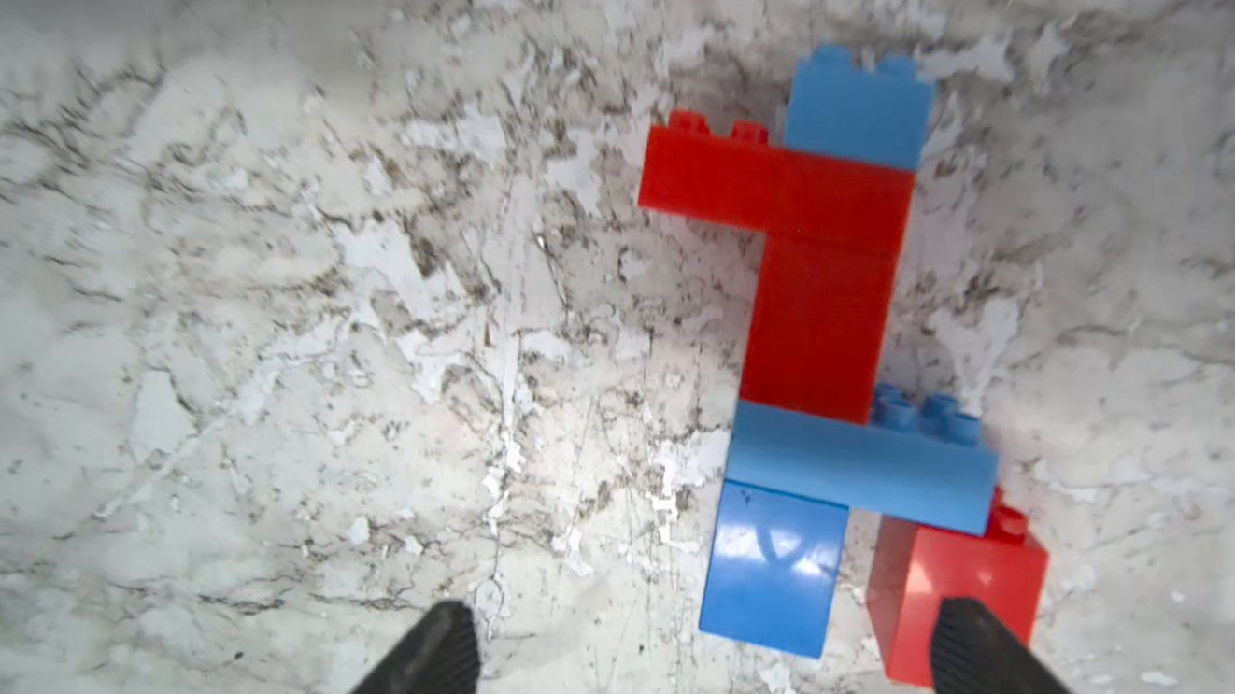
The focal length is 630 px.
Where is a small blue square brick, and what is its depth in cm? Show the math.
Position in the image: (780, 534)
Opposite edges: (757, 644), (788, 494)
Apparent span = sqrt((788 - 757)^2 + (644 - 494)^2) = 153 px
True span: about 3.5 cm
Distance from the camera = focal length * true span / apparent span = 630 * 3.5 / 153 = 14.4 cm
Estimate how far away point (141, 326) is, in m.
0.203
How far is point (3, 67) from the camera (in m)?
0.200
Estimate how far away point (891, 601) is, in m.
0.154
